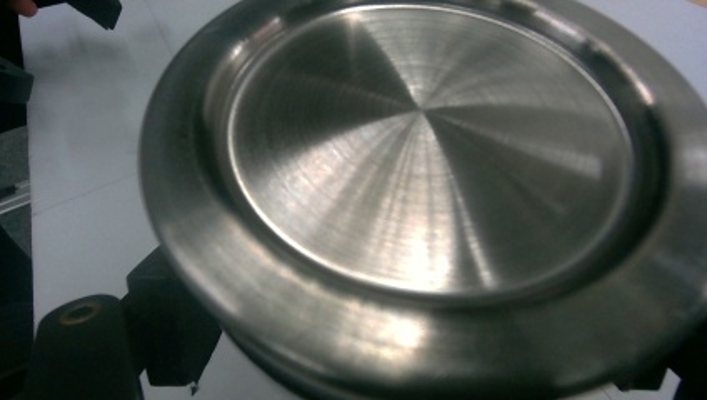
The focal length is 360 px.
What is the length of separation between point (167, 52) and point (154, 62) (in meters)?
0.015

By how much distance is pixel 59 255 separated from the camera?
187mm

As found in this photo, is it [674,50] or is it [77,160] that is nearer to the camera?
[77,160]

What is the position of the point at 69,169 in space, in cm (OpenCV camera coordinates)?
(-17.5, -1.9, 22.2)

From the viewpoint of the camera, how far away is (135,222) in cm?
19.7

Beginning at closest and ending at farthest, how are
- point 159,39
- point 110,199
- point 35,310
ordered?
point 35,310
point 110,199
point 159,39

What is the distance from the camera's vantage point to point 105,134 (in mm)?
239

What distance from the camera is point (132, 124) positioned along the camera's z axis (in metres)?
0.243

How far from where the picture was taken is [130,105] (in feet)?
0.833

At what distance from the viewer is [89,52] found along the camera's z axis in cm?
29.3

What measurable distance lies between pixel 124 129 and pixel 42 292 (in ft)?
0.369

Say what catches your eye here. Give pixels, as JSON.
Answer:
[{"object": "dish", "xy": [429, 159]}]

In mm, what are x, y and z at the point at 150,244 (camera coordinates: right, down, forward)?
(-106, 23, 189)

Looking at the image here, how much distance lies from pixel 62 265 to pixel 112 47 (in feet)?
0.662

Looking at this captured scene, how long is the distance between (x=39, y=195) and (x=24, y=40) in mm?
185

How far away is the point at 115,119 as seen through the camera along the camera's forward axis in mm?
246

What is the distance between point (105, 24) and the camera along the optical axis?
26.0 centimetres

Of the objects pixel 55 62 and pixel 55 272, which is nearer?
pixel 55 272
